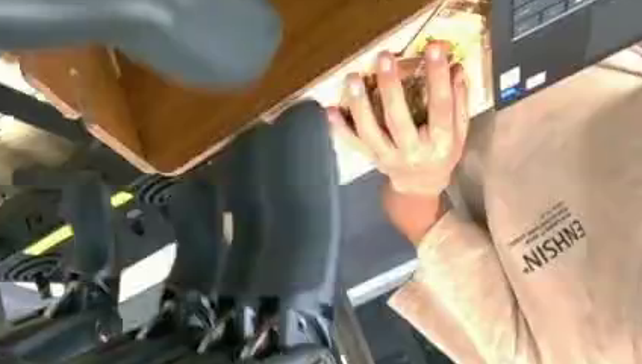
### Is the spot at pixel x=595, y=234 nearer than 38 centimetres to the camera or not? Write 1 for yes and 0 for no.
0

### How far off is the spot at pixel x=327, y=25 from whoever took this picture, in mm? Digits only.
217

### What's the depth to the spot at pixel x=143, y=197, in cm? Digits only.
37.6

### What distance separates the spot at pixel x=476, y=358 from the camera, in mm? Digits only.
781

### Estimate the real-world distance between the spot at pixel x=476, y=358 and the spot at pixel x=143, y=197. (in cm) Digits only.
53.6

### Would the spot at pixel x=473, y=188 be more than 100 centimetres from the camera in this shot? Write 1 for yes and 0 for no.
0

